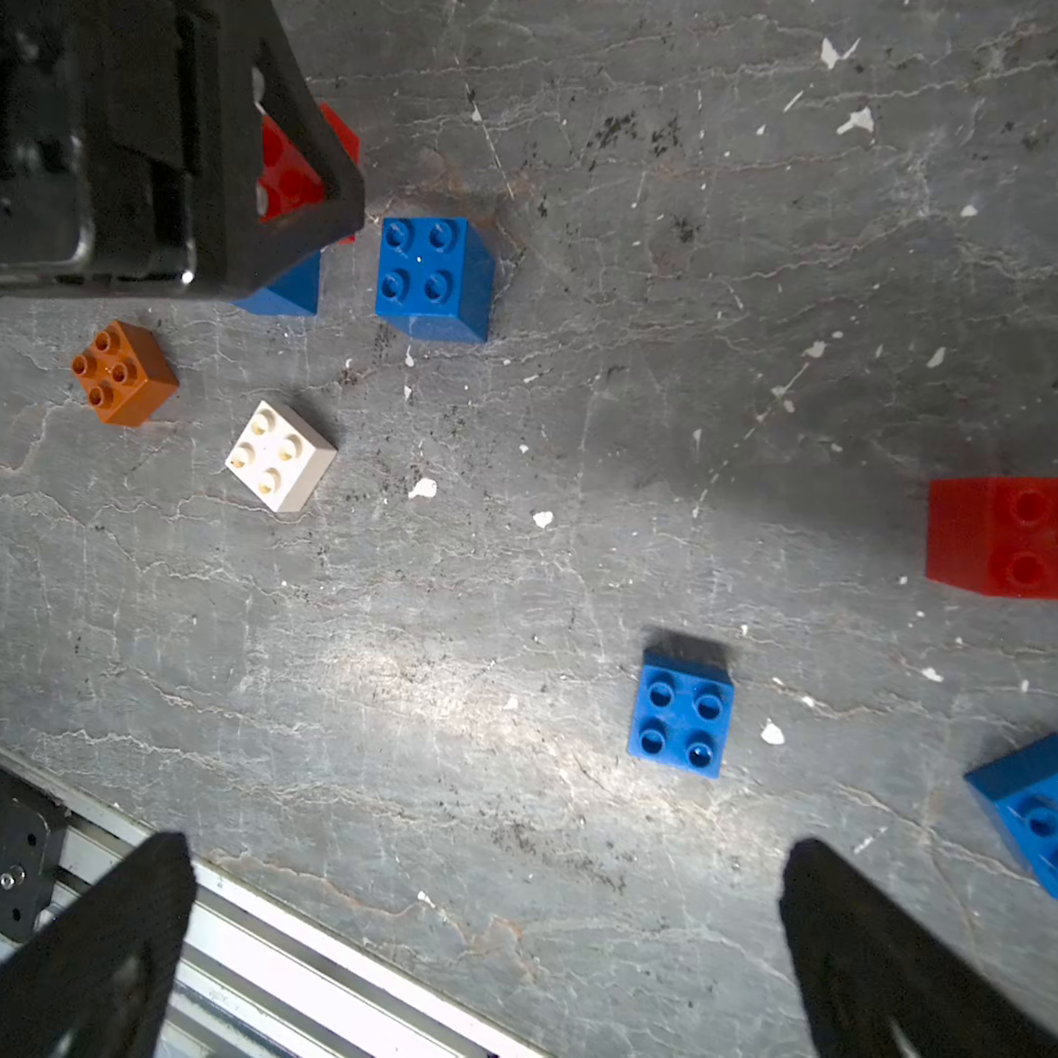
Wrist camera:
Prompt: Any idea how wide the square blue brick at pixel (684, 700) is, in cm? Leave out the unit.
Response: 3.1

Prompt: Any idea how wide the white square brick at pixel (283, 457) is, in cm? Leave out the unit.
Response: 3.6

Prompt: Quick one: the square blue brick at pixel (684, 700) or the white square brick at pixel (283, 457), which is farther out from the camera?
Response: white square brick

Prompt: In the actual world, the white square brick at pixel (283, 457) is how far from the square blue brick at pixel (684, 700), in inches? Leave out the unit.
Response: 7.0

